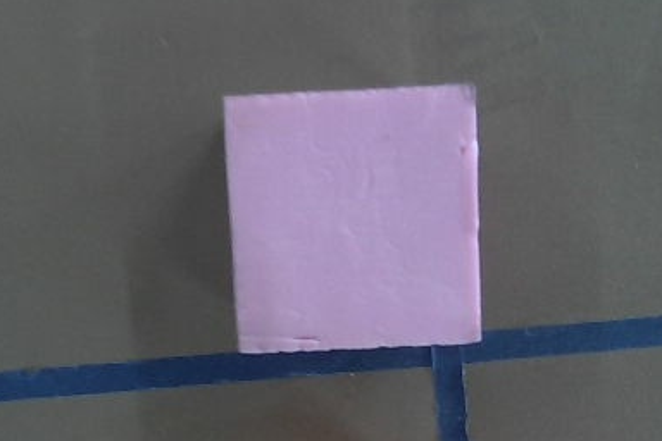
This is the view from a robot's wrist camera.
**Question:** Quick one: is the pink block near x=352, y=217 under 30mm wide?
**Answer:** Nope.

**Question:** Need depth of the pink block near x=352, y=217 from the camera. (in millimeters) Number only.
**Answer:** 197

